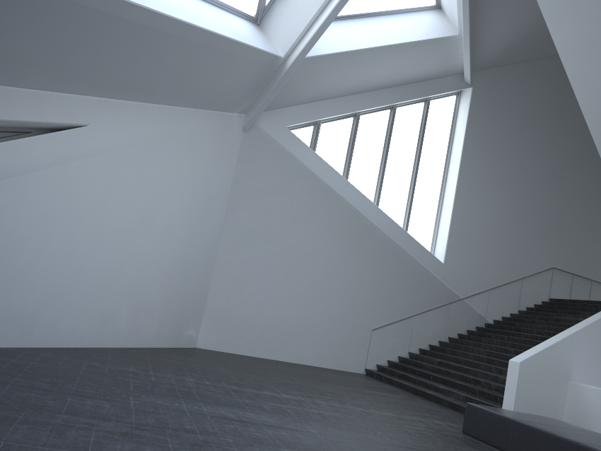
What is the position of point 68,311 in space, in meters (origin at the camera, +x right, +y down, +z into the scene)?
(-3.84, 1.42, 10.37)

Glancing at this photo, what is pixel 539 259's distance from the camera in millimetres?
22033

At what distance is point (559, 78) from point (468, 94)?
4594 millimetres

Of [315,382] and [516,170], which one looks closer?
[315,382]

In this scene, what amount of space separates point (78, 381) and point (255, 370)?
18.7 ft

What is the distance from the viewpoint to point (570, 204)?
23.0m

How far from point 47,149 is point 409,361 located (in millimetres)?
12129

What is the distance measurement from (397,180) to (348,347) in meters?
5.42

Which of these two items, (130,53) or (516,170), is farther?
(516,170)

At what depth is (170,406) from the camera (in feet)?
23.7

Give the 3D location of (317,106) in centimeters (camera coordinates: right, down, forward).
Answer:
(46, -330, 1729)

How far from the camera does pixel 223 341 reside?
15.7 meters

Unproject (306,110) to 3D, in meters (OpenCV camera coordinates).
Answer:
(0.16, -3.15, 17.12)

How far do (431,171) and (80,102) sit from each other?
12.8m

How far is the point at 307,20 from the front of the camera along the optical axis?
1365 centimetres

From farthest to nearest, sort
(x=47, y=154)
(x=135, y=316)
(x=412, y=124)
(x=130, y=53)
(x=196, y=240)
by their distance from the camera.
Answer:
(x=412, y=124), (x=196, y=240), (x=135, y=316), (x=130, y=53), (x=47, y=154)

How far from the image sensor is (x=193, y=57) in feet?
37.9

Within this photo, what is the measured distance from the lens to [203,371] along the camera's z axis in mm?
11055

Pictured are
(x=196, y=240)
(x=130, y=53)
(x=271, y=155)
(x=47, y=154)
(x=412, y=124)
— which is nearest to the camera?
(x=47, y=154)

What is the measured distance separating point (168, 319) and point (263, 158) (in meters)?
5.02

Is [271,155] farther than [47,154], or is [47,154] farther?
[271,155]

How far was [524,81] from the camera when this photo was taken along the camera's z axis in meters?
21.8

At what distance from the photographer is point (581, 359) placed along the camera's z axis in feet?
42.8
